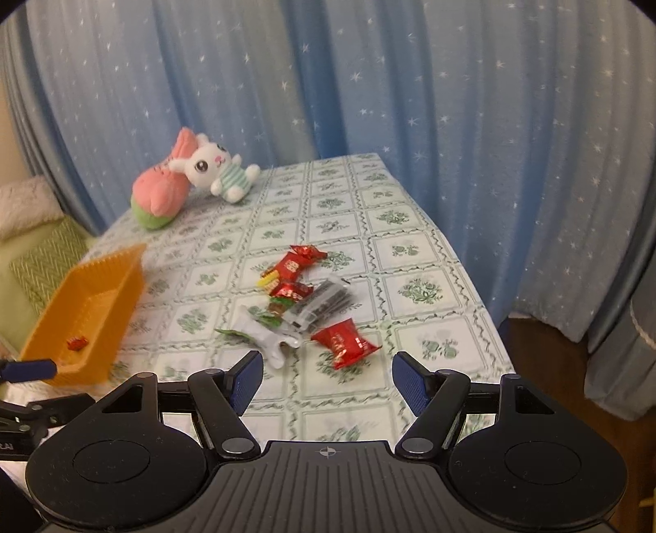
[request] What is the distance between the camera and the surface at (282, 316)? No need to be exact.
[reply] 36 cm.
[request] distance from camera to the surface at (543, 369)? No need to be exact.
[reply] 99 cm.
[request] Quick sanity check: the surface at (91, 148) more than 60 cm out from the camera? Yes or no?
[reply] Yes.
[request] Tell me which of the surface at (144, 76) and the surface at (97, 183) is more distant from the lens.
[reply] The surface at (97, 183).
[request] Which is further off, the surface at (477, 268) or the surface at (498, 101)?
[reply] The surface at (477, 268).
